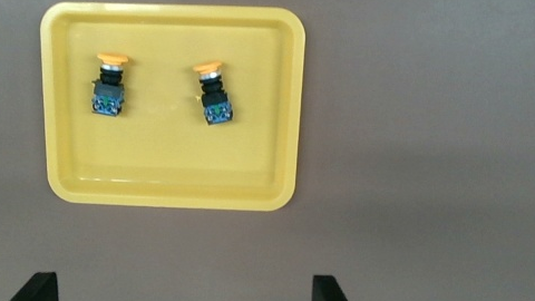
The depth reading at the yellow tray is 0.599 m.
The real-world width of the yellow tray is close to 0.331 m.
